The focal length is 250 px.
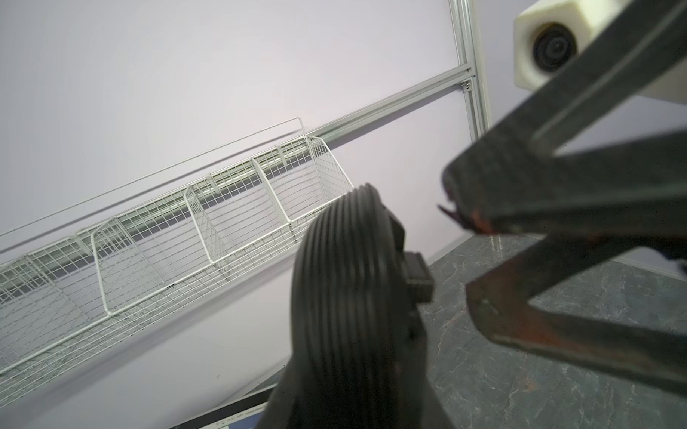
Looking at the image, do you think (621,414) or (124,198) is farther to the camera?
(124,198)

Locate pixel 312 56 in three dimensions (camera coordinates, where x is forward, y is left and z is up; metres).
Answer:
(0.479, 0.058, 0.282)

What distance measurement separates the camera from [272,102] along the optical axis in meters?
0.465

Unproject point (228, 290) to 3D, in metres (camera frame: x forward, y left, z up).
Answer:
(0.521, 0.234, -0.146)

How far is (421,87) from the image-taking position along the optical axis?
56.3 centimetres

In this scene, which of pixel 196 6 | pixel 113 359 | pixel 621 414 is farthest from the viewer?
pixel 113 359

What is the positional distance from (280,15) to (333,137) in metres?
0.216

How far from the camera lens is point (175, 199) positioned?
43.0cm

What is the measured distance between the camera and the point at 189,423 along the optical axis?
287mm

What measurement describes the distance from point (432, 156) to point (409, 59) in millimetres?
220

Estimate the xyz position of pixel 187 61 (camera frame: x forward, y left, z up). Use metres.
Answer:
(0.404, 0.250, 0.229)

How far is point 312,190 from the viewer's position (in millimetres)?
532

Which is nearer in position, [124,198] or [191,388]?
[124,198]

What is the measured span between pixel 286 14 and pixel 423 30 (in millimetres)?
313

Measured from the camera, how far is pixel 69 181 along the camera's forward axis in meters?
0.380

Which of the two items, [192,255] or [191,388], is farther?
[191,388]

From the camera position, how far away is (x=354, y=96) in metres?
0.526

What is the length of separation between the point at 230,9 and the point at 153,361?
61.1cm

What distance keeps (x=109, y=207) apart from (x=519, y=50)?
1.752 feet

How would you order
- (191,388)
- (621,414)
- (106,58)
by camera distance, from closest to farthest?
1. (621,414)
2. (106,58)
3. (191,388)

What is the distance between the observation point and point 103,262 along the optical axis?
415mm

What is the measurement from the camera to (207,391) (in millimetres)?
539

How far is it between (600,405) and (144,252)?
2.257 ft
